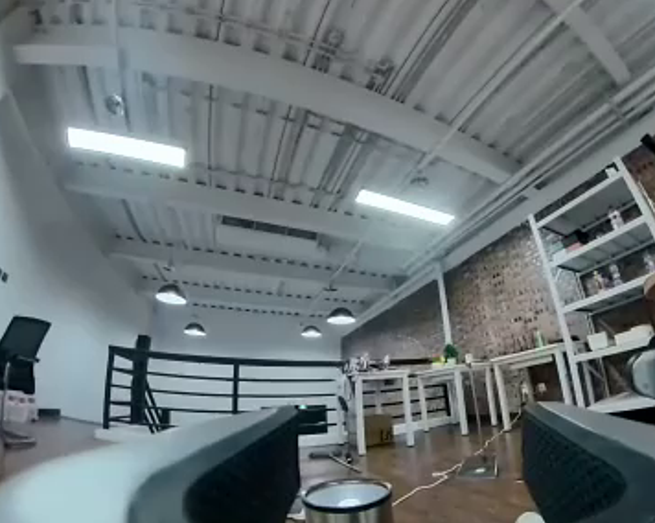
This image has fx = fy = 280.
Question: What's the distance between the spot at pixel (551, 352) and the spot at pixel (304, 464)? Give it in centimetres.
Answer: 223.3

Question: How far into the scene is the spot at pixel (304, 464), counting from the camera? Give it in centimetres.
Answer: 193.4

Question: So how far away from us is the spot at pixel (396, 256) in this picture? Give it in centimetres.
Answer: 482.5

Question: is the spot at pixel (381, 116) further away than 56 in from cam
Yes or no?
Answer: Yes

